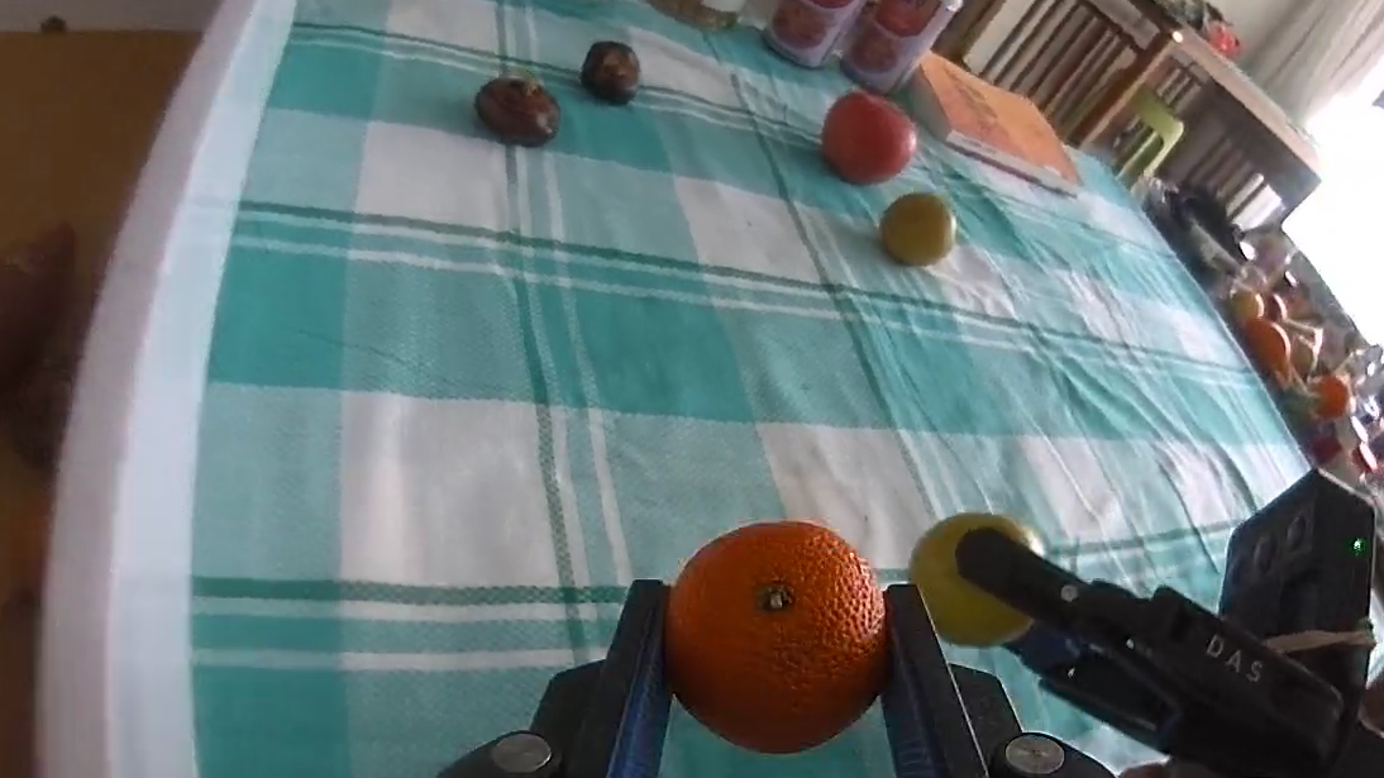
When shrinking the frame from the right edge only, which survives the crop longest, the red apple or the dark round fruit at 515,111?
Answer:
The dark round fruit
Suppose the image is rotated so its right edge becomes the top edge. Would the dark round fruit at 515,111 be above or below the red apple?
Answer:
Below
